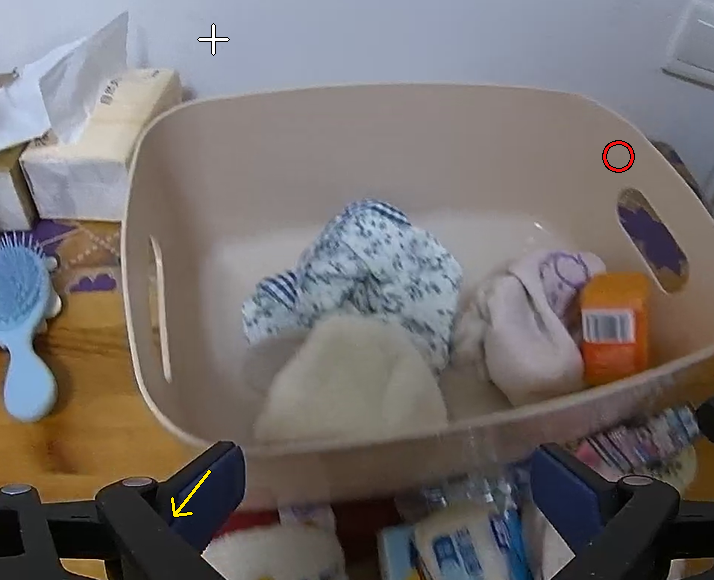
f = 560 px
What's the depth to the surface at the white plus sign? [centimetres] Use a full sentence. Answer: In this image, the depth of the surface at the white plus sign is roughly 39.1 cm.
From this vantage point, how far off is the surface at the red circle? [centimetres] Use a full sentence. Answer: The camera sees the surface at the red circle at a depth of 32.1 cm.
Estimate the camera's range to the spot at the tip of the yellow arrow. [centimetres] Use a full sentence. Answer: The camera is separated from the spot at the tip of the yellow arrow by 9.8 cm.
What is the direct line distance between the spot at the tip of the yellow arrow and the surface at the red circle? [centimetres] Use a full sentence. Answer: As the crow flies, the spot at the tip of the yellow arrow to the surface at the red circle is 32.5 cm.
